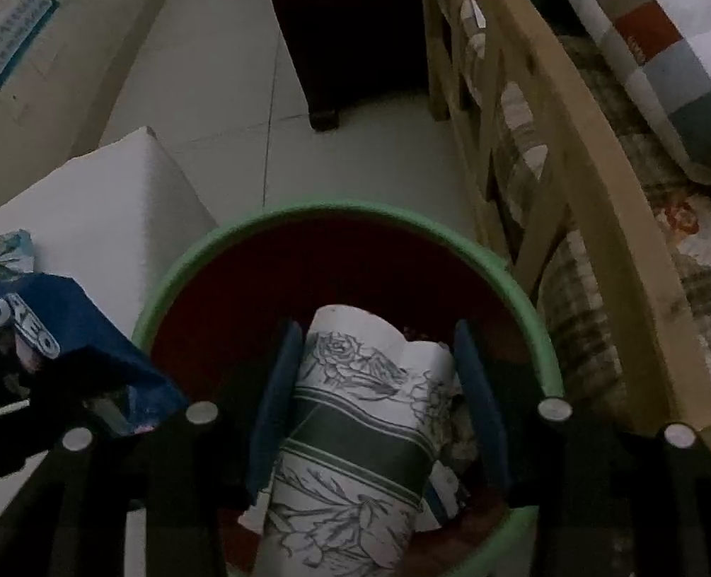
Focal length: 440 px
[request] Which one's nearer, the spot at [231, 30] or the spot at [75, 324]? Reply in plain English.
[reply] Depth-wise, of the spot at [231, 30] and the spot at [75, 324], the nearer is the spot at [75, 324].
[request] Depth ordering question: the spot at [412, 199] in front of the spot at [164, 34] relative to the camera?
[reply] yes
[request] Estimate the camera's range to the spot at [147, 168]. In centimeters, please. Reply in plain English.
[reply] The spot at [147, 168] is at a depth of 35.9 centimetres.
[request] Say whether the spot at [162, 326] is located less than 10 centimetres from the camera that shot this.
[reply] no
[request] Is the spot at [605, 389] at less than 36 centimetres from the camera?
[reply] yes
[request] Estimate the real-world distance between the spot at [412, 199] and the spot at [162, 326]. In centimeters, please. Reply in plain English.
[reply] The distance of the spot at [412, 199] from the spot at [162, 326] is about 63.8 centimetres.
